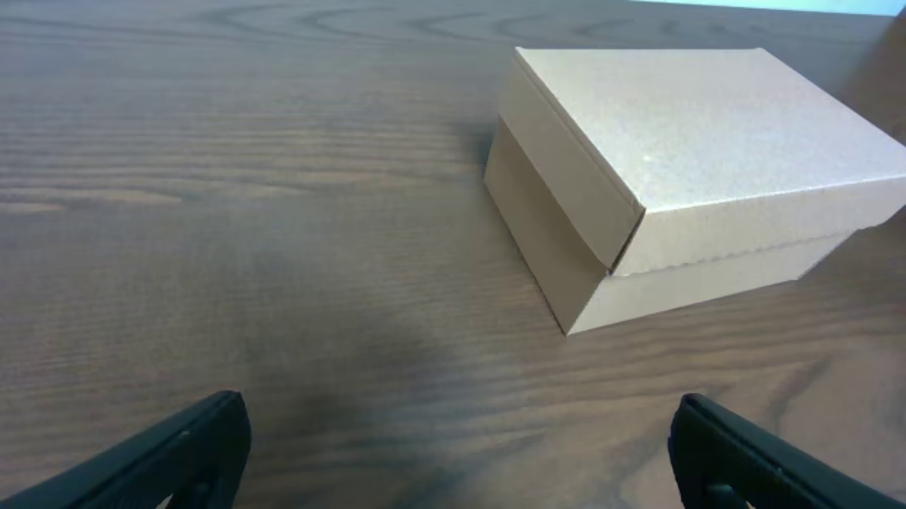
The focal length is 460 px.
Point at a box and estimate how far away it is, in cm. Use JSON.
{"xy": [687, 174], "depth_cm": 20.0}
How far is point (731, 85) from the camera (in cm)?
26.7
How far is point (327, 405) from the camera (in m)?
0.214
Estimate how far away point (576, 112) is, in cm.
22.0
